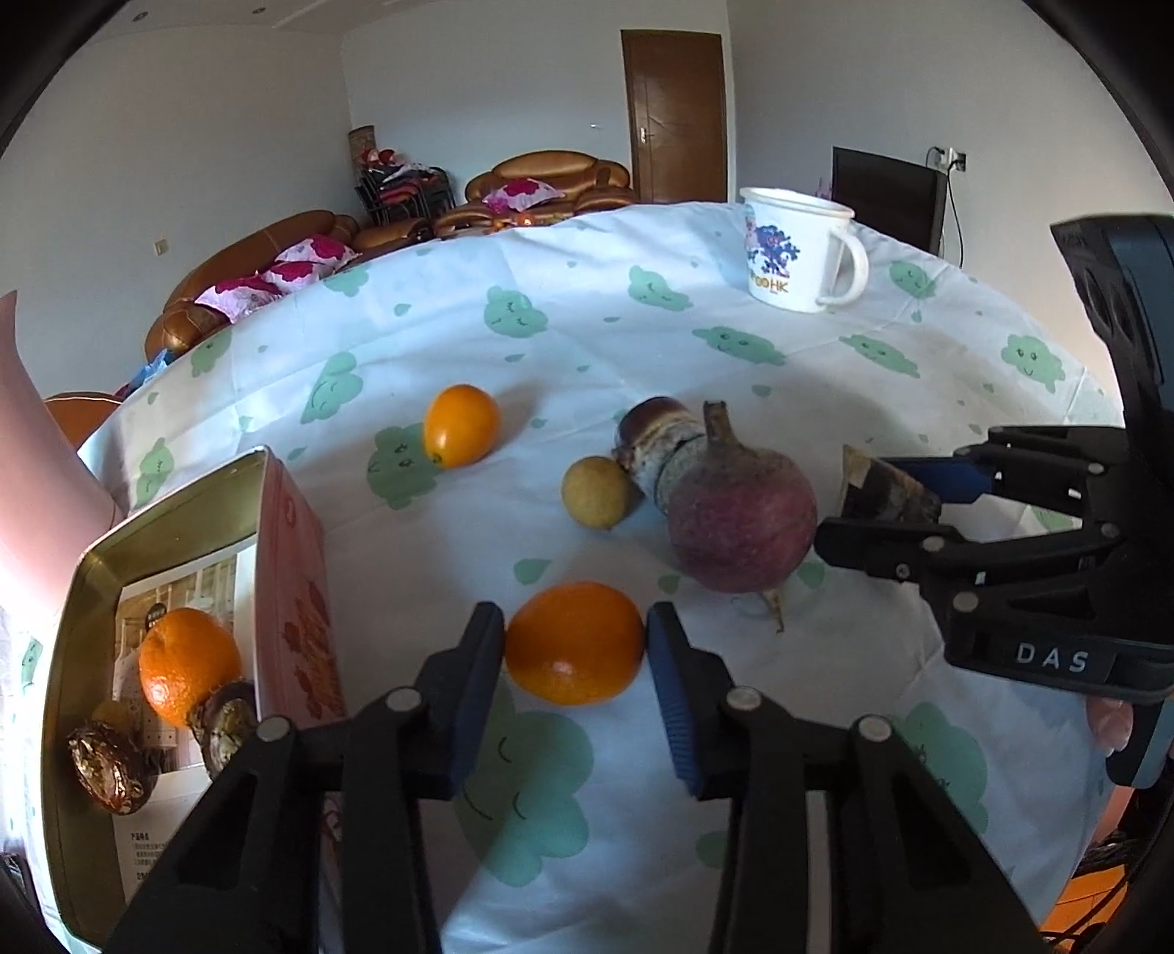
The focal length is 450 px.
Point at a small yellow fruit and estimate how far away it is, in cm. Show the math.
Position in the image: (596, 488)
Edge pixels: (575, 462), (618, 522)
Size in pixels = √((618 - 575)² + (522 - 462)²) = 74 px
Real size ≈ 2.8 cm
Depth = focal length · real size / size in pixels = 450 · 2.8 / 74 = 17.0 cm
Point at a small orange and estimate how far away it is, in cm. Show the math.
Position in the image: (462, 422)
Edge pixels: (461, 384), (461, 466)
Size in pixels = 466 - 384 = 82 px
Real size ≈ 3.8 cm
Depth = focal length · real size / size in pixels = 450 · 3.8 / 82 = 20.9 cm
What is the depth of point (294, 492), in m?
0.17
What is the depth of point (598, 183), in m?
2.89
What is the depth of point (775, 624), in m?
0.14
